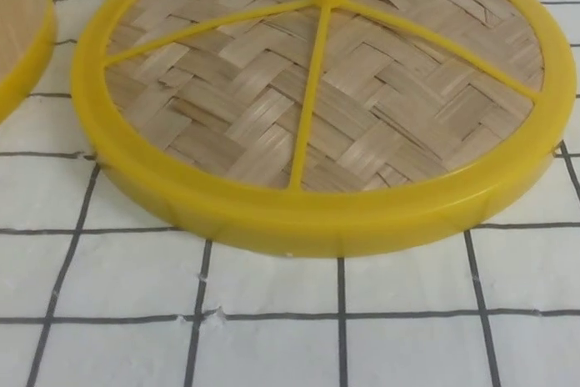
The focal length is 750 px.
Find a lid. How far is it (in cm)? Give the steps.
Pixel: (325, 56)
Edge pixels: (76, 63), (573, 76)
Size in pixels = √((573 − 76)² + (76 − 63)²) = 497 px
Real size ≈ 21.4 cm
Depth = focal length × real size / size in pixels = 750 × 21.4 / 497 = 32.3 cm
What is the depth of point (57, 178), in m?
0.299
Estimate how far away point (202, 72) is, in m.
0.307
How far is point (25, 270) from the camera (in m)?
0.266
